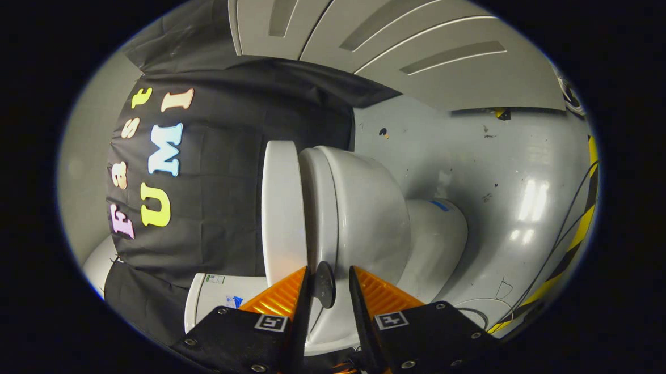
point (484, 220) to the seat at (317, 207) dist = 36.7 cm
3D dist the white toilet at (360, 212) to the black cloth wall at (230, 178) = 97.8 cm
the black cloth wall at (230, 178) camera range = 92.3 cm
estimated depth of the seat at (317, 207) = 15.1 cm
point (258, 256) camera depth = 99.7 cm
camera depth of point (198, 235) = 89.7 cm
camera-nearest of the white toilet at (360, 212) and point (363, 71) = the white toilet at (360, 212)
